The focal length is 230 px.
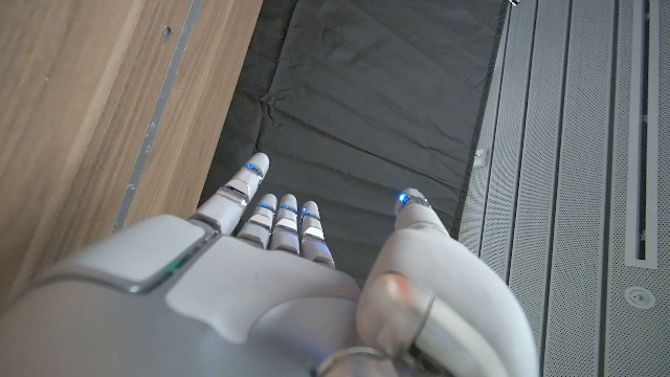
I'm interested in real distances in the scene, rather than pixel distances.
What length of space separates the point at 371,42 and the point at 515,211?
1312 millimetres

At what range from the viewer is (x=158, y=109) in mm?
250

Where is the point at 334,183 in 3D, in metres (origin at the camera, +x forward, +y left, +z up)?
(0.713, -0.012, 0.029)

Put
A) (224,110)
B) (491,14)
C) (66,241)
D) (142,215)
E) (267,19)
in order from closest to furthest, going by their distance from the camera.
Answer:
1. (66,241)
2. (142,215)
3. (224,110)
4. (267,19)
5. (491,14)

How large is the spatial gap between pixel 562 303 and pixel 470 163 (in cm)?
83.4

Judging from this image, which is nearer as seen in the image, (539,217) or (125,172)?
(125,172)

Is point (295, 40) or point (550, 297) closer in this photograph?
point (295, 40)

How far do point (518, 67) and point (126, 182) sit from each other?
2.239 m

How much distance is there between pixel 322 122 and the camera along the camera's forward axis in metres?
0.703

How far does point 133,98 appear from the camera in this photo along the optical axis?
0.206 m

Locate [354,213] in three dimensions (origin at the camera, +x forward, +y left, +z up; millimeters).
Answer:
(735, -76, -56)

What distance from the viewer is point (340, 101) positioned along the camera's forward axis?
73.0 centimetres

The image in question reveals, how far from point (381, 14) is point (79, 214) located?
0.892 metres

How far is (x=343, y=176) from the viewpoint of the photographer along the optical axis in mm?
725

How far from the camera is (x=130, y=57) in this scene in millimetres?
189

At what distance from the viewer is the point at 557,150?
4.250 ft

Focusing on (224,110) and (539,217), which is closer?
(224,110)

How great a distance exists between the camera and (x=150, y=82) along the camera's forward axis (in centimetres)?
22.3

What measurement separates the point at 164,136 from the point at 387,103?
2.237 ft

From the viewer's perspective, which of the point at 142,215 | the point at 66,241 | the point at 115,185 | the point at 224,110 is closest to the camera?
the point at 66,241

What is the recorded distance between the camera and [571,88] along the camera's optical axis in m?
1.305

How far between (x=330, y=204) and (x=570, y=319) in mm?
1254

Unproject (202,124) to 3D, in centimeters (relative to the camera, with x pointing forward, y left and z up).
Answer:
(38.5, 21.2, 10.7)
